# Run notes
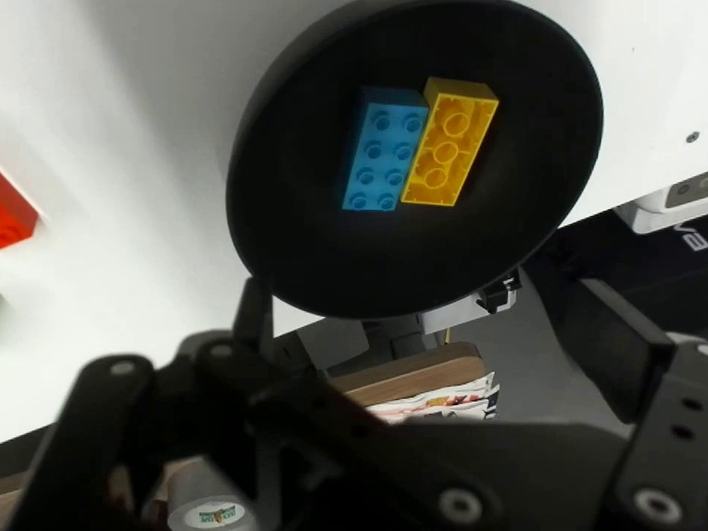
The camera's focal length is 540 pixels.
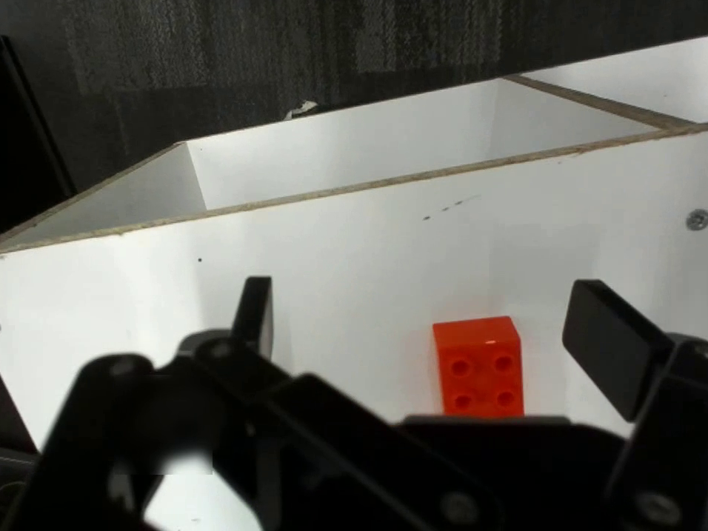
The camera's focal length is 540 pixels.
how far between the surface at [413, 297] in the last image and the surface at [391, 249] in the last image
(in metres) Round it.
roughly 0.02 metres
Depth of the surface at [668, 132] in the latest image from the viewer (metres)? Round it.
0.21 metres from the camera.
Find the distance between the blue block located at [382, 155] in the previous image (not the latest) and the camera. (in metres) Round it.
I'd estimate 0.27 metres.
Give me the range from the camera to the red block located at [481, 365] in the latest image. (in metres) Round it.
Estimated at 0.22 metres.
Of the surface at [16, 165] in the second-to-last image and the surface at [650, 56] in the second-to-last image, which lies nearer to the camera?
Going with the surface at [16, 165] in the second-to-last image.
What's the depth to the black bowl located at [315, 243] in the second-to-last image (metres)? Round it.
About 0.30 metres from the camera.
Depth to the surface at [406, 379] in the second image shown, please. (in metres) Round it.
Around 0.24 metres.
